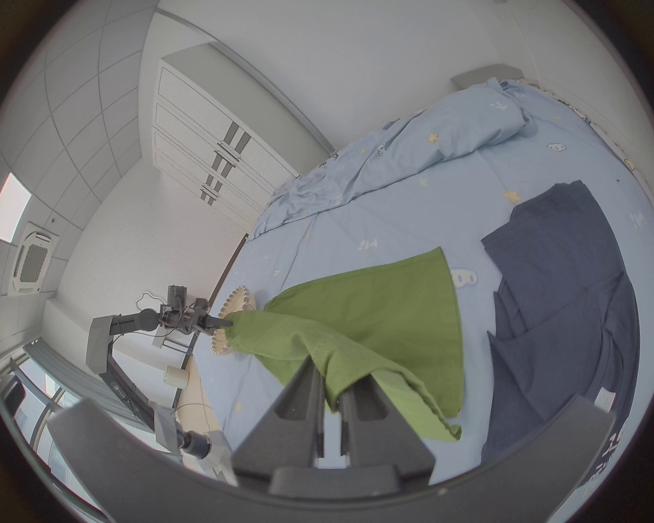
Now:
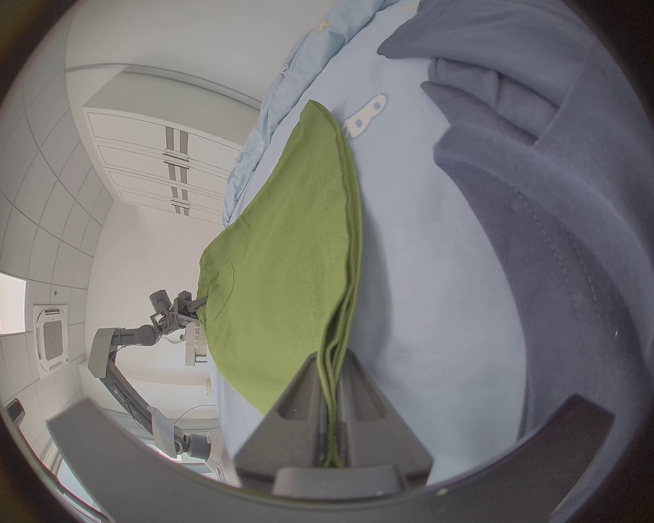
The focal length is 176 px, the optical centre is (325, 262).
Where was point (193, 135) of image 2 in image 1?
[255, 141]
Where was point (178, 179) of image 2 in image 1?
[219, 171]
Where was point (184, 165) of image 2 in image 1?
[231, 162]
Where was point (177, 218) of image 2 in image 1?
[199, 204]
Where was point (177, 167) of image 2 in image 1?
[224, 160]
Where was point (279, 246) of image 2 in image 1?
[403, 326]
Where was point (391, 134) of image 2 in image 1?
[474, 303]
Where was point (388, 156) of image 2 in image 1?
[471, 313]
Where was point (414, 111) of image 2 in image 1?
[486, 298]
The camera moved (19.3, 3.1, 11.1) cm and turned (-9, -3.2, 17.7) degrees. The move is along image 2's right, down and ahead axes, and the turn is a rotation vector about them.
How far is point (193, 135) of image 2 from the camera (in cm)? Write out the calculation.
Match in image 1: (255, 141)
Lens distortion: too large to triangulate
Depth by eye ≈ 87.8 cm
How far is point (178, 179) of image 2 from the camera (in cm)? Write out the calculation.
Match in image 1: (219, 171)
Lens distortion: too large to triangulate
Depth by eye ≈ 129.0 cm
